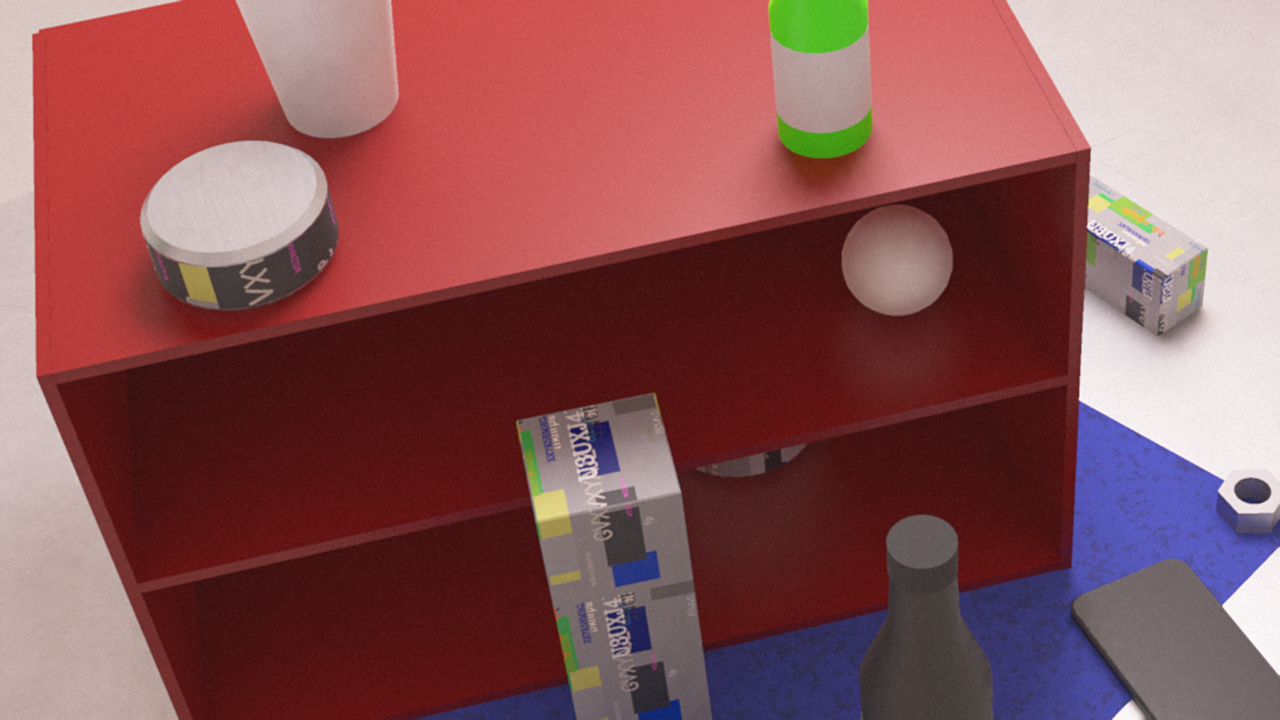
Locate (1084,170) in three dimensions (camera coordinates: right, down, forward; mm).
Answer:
(204, -87, 1022)

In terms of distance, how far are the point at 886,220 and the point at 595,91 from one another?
164 millimetres

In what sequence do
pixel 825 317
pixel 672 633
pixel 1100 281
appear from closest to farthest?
pixel 672 633 → pixel 825 317 → pixel 1100 281

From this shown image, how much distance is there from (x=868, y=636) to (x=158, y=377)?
0.405 meters

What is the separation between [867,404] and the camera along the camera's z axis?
111.4 centimetres

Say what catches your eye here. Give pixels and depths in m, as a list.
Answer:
- box (617, 560): 1.033 m
- nut (1245, 512): 1.212 m

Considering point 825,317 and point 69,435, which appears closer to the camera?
point 69,435

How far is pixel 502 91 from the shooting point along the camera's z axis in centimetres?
109.1

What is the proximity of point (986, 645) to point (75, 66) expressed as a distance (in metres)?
0.565

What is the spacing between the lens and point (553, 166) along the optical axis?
1.045 meters

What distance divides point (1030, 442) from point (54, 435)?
0.598m

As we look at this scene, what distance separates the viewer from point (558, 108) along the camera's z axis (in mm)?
1077

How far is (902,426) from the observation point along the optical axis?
1299 millimetres

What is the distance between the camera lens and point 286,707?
1.199m

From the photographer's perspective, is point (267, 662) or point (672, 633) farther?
point (267, 662)

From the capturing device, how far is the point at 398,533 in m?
1.093

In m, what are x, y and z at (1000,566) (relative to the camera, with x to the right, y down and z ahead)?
(0.197, 0.113, 1.217)

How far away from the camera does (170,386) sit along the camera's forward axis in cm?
117.7
